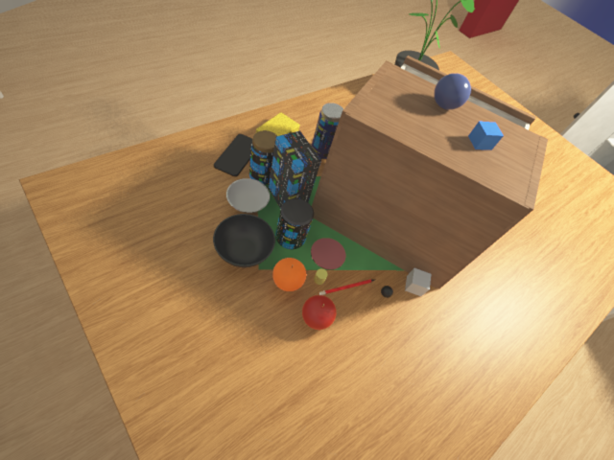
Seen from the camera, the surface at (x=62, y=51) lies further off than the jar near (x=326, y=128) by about 115.6 centimetres.
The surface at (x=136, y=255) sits 77.6 centimetres from the camera.
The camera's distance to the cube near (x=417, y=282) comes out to 82.2 centimetres.
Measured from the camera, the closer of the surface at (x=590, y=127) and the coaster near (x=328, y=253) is the coaster near (x=328, y=253).
